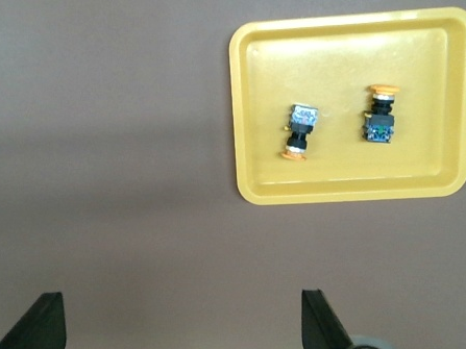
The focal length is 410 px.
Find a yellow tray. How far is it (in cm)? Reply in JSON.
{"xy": [317, 61], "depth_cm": 58.7}
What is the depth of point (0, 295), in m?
0.695
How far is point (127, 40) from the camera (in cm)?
59.4
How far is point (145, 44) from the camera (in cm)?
59.4
